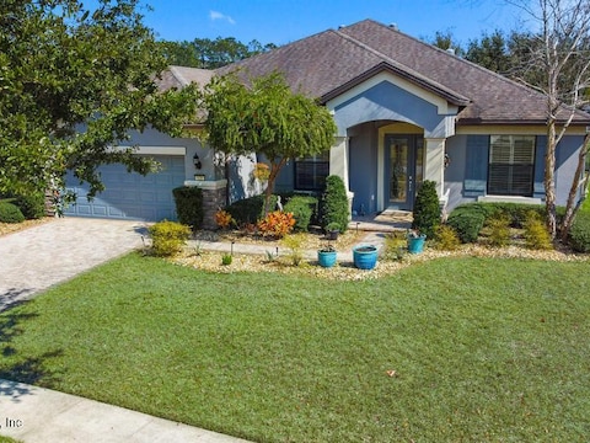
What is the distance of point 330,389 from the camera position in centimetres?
703

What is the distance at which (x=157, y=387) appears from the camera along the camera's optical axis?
7.18m

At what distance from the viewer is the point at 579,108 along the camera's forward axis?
15416mm

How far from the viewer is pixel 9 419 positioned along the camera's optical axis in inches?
259

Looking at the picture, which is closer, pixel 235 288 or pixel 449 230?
pixel 235 288

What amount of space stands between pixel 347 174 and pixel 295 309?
7451 millimetres

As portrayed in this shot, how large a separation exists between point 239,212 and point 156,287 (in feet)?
17.1

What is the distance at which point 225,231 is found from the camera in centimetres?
1616

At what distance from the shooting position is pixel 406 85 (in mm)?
14964

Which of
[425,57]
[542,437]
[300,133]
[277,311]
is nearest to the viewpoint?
[542,437]

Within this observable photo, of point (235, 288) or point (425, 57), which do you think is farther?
point (425, 57)

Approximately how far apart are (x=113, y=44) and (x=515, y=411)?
6.85m

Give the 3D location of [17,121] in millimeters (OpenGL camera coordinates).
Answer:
(-2719, 983, -5260)

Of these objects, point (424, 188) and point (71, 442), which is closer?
point (71, 442)

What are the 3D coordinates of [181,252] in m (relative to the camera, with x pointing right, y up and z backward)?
(-2.98, -0.82, -14.02)

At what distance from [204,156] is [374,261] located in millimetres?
6961

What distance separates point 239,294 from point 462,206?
24.2ft

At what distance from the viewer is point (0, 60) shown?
508cm

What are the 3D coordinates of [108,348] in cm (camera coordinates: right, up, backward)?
(-291, -199, -838)

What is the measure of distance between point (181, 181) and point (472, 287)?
33.7 feet

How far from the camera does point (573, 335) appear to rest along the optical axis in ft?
27.9

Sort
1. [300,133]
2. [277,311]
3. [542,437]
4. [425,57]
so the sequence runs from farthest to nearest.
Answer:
1. [425,57]
2. [300,133]
3. [277,311]
4. [542,437]

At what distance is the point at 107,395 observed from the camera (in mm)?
7011
